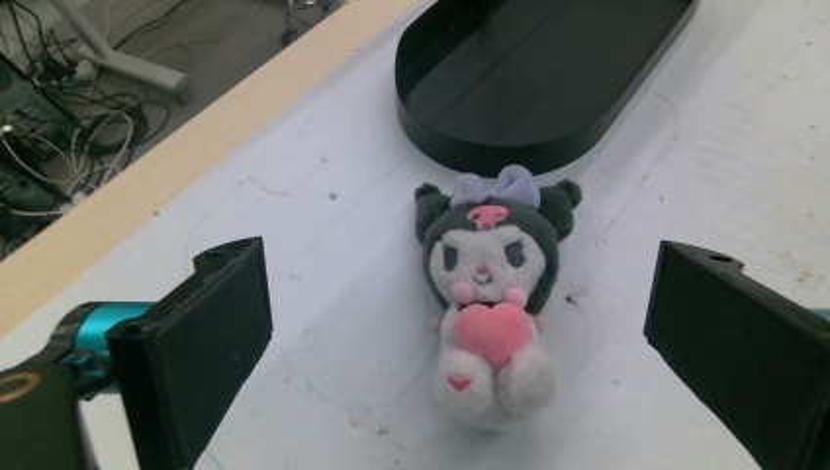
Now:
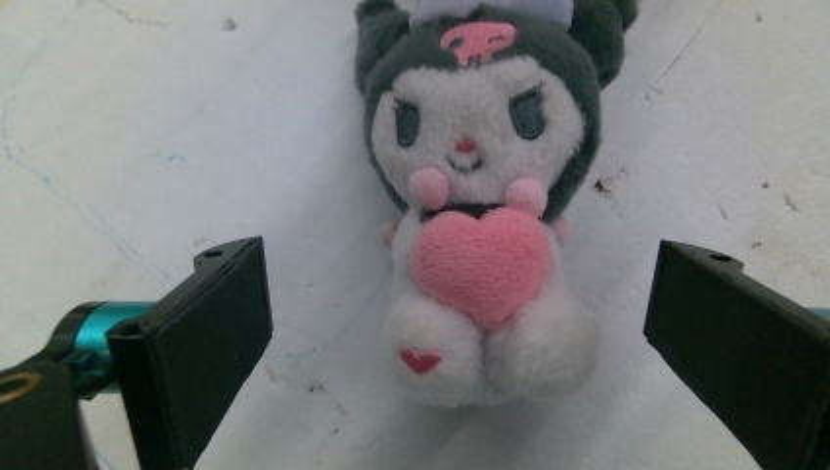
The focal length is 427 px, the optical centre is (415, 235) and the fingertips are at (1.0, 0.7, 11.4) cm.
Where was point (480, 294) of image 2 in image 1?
[491, 345]
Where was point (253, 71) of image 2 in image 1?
[346, 225]
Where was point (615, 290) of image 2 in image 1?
[583, 367]
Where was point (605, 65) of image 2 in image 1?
[561, 227]
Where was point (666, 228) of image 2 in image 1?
[614, 326]
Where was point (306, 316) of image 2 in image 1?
[377, 382]
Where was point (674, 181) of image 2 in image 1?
[617, 296]
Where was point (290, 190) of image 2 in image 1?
[368, 299]
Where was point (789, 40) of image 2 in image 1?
[681, 212]
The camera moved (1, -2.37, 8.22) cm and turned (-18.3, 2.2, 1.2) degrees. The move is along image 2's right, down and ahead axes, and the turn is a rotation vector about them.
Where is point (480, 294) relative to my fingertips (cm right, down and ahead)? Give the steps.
Same point in image 1: (491, 345)
Lens distortion: small
Without the rotation = (491, 345) rotated by (18.3, -2.2, -1.2) degrees = (473, 205)
Parallax in y = 205 − 294 = -89 px
Pixels from centre = 205 − 235 = -30 px
Depth = (focal length × move down − pixels from centre × move ahead) / parallax = (427 × (-2.37) − (-30) × 8.22) / (-89) = (-1011.99 − (-246.6)) / (-89) = -765.39 / (-89) = 8.6 cm
Right of the camera = (x − centre x) × depth / focal length = (480 − 415) × 8.6 / 427 = 1.3 cm
Down from the camera = (y − centre y) × depth / focal length = (294 − 235) × 8.6 / 427 = 1.2 cm
From the fingertips = (right, down, depth) − fingertips = (1.3, 1.2, 8.6) − (1.0, 0.7, 11.4) = (0.3, 0.5, -2.8) cm
Between the fingers? maybe
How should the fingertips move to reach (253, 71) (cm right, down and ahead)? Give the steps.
Same point in image 1: (346, 225)
Lens distortion: small
Without the rotation = (346, 225) rotated by (18.3, -2.2, -1.2) degrees = (322, 84)
Parallax in x = 322 − 253 = 69 px
Pixels from centre = 322 − 415 = -93 px
Depth = (focal length × move right − pixels from centre × move ahead) / parallax = (427 × 1 − (-93) × 8.22) / 69 = (427 − (-764.46)) / 69 = 1191.46 / 69 = 17.3 cm
Right of the camera = (x − centre x) × depth / focal length = (253 − 415) × 17.3 / 427 = -6.6 cm
Down from the camera = (y − centre y) × depth / focal length = (71 − 235) × 17.3 / 427 = -6.6 cm
From the fingertips = (right, down, depth) − fingertips = (-6.6, -6.6, 17.3) − (1.0, 0.7, 11.4) = (-7.6, -7.3, 5.9) cm
Between the fingers? no
